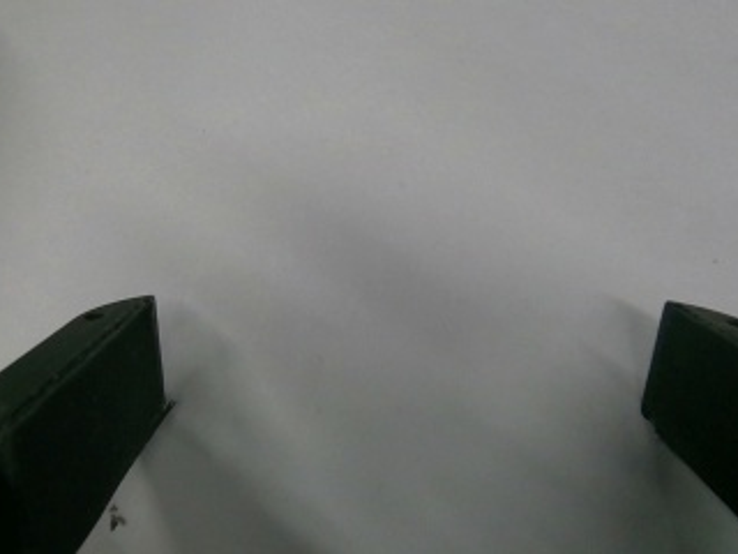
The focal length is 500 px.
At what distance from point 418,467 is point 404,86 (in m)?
0.10

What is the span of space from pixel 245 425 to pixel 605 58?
13.4cm

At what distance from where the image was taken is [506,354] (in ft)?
0.34

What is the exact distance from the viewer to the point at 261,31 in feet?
0.47

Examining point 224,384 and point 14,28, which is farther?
point 14,28

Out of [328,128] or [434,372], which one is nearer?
[434,372]

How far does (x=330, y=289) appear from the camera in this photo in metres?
0.11

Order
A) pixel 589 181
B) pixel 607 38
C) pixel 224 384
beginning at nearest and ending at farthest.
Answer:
pixel 224 384 < pixel 589 181 < pixel 607 38

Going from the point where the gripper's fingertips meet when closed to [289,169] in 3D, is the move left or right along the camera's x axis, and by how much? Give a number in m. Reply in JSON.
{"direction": "left", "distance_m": 0.024}

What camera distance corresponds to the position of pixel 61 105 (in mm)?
130

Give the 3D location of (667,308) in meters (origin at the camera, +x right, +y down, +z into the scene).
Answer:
(0.046, 0.005, 0.078)

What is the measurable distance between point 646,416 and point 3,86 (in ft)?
0.58

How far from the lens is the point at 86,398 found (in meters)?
0.06

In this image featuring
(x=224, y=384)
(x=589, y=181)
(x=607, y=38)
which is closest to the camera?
(x=224, y=384)

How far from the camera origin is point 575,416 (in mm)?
98

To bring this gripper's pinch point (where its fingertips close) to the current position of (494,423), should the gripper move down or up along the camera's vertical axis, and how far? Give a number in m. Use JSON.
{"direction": "down", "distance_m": 0.022}

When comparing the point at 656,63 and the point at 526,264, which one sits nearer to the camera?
the point at 526,264

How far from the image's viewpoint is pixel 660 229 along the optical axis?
0.12 meters

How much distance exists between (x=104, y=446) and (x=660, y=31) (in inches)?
6.72

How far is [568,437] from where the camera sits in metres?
0.10

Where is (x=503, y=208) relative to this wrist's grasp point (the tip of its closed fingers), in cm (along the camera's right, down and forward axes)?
(2.6, -2.2, 0.6)

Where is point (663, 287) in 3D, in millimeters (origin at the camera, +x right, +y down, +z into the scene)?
(64, 2, 110)

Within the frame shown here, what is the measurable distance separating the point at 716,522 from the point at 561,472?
0.98 inches

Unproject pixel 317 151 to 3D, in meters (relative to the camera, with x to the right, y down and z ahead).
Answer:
(-0.013, -0.031, 0.125)

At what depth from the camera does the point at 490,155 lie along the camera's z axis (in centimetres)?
12.5

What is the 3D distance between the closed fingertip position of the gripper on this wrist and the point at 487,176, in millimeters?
40

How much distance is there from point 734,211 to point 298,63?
0.377ft
